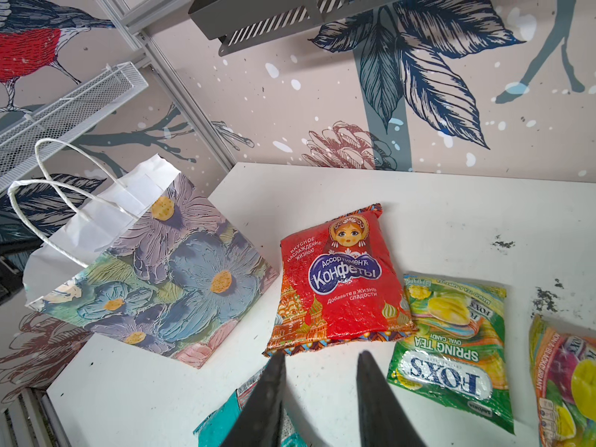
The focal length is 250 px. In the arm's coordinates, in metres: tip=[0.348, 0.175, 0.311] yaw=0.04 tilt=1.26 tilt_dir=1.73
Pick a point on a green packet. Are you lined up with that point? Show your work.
Green packet: pixel (447, 364)
Going straight down, the gripper lands at: (406, 445)
Error right in the image ≈ 0.067 m
Error up in the image ≈ 0.067 m
Image right, in the arm's axes = (cos(yaw), sin(yaw)) = (cos(0.04), sin(0.04)) = (0.999, 0.040)
Image up, in the arm's axes = (-sin(yaw), cos(yaw)) = (-0.040, 0.999)
Move = error right * image right + error up * image up = 0.067 * (0.999, 0.040) + 0.067 * (-0.040, 0.999) = (0.064, 0.070) m
Target = tip + move = (0.348, 0.175) + (0.064, 0.070) = (0.412, 0.245) m
Length of the move = sqrt(0.064^2 + 0.070^2) = 0.095 m
Lined up (within 0.02 m)? 0.095 >= 0.02, so no
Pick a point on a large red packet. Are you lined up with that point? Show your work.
Large red packet: pixel (343, 300)
Going straight down, the gripper lands at: (406, 445)
Error right in the image ≈ -0.050 m
Error up in the image ≈ 0.149 m
Image right, in the arm's axes = (cos(yaw), sin(yaw)) = (cos(0.04), sin(0.04)) = (0.999, 0.040)
Image up, in the arm's axes = (-sin(yaw), cos(yaw)) = (-0.040, 0.999)
Move = error right * image right + error up * image up = -0.050 * (0.999, 0.040) + 0.149 * (-0.040, 0.999) = (-0.056, 0.147) m
Target = tip + move = (0.348, 0.175) + (-0.056, 0.147) = (0.292, 0.322) m
Length of the move = sqrt((-0.056)^2 + 0.147^2) = 0.157 m
Lined up (within 0.02 m)? 0.157 >= 0.02, so no
